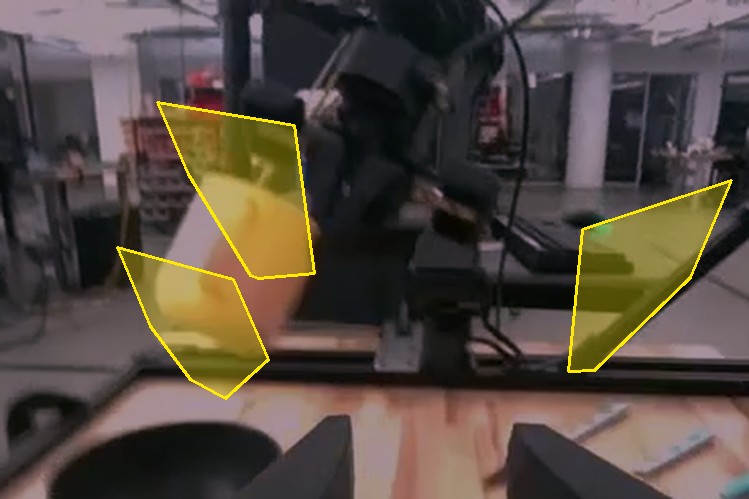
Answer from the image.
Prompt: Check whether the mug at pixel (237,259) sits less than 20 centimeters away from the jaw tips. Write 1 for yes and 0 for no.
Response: 0

